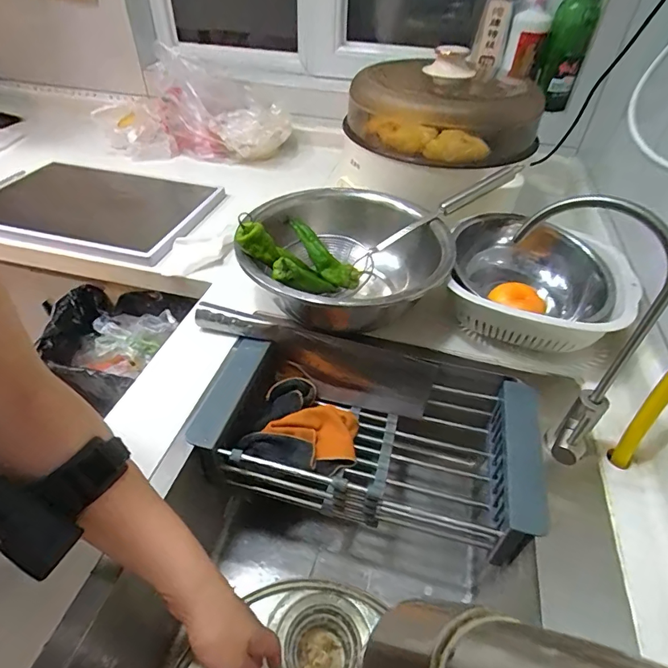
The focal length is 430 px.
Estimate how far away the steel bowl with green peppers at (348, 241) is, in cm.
60.2
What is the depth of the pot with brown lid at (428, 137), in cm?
69.6
